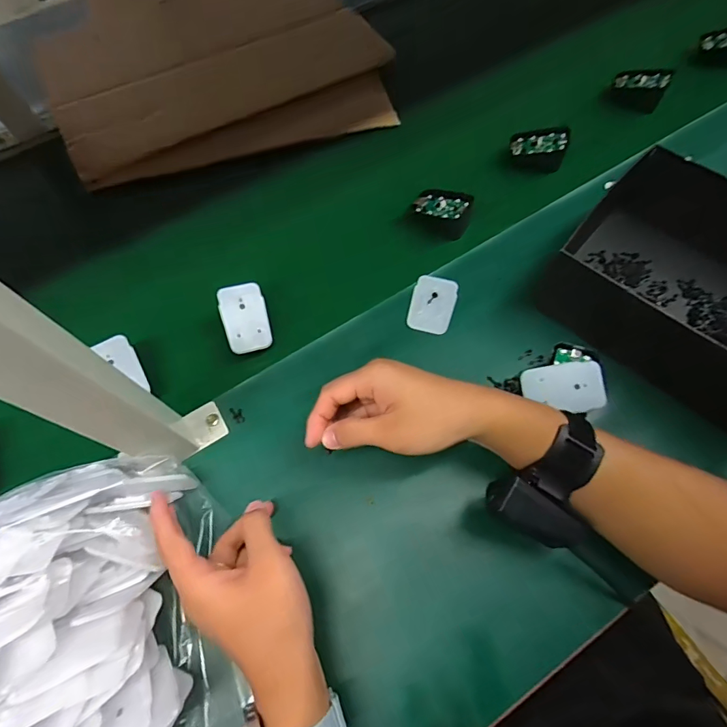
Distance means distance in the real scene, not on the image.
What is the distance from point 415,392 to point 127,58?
855mm

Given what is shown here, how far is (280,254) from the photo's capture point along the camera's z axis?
28.75 inches

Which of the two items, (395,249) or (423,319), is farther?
(395,249)

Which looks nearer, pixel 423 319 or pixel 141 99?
pixel 423 319

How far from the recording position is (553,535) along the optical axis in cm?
32.5

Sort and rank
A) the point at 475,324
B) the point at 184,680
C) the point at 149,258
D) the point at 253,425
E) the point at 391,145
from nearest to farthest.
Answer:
the point at 184,680
the point at 253,425
the point at 475,324
the point at 391,145
the point at 149,258

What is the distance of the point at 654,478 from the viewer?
1.023ft

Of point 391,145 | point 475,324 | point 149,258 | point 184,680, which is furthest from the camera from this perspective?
point 149,258

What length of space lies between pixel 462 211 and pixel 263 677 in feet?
1.509

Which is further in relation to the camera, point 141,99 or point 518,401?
point 141,99

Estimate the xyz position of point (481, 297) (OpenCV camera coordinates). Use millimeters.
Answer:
(129, -72, 471)

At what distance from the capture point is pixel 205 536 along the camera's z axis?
37.2 centimetres

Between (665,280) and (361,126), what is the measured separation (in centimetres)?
42.9

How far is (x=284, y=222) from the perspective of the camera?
2.351ft

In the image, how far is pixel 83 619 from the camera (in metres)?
0.305

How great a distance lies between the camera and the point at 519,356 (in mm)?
442

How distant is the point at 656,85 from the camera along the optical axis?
1.913 feet

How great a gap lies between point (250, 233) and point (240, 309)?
1.090 feet

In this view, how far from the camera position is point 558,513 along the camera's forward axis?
12.61 inches

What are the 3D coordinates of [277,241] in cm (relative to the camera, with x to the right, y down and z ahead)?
(-14.4, -20.4, 72.6)

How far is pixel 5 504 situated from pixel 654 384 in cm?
56.4

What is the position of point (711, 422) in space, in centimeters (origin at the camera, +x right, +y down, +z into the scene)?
(32.1, 5.4, 39.9)

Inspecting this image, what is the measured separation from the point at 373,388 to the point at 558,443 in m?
0.141
